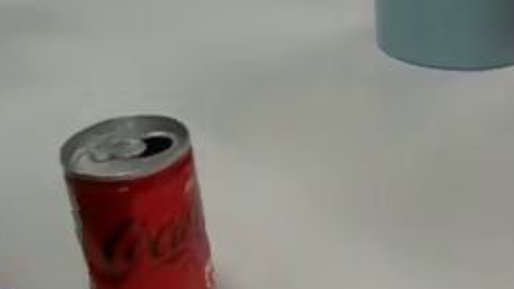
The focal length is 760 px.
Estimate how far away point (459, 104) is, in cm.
55.1
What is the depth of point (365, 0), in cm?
78.4
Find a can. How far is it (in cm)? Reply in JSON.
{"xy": [146, 249], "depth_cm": 29.4}
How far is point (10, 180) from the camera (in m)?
0.49
